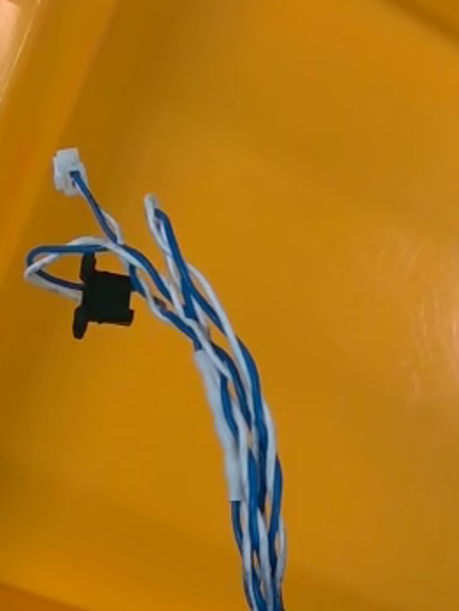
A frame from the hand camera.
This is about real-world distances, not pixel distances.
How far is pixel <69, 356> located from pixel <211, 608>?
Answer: Around 12.1 cm.
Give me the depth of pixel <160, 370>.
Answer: Around 26.9 cm.
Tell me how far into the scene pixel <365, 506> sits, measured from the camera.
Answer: Around 28.0 cm.
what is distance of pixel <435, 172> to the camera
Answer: Around 26.8 cm.
